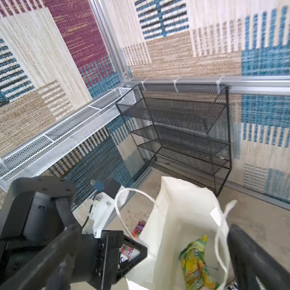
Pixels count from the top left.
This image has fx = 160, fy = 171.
Give the lateral move that would center the gripper on the yellow-green snack at (197, 261). Answer: Right by 115 mm.
Using the camera on the wrist, should the hand be nudged up or down to point right at the yellow-green snack at (197, 261)? Answer: Down.
how much further does the gripper need to advance to be level with the yellow-green snack at (197, 261) Answer: About 179 mm.
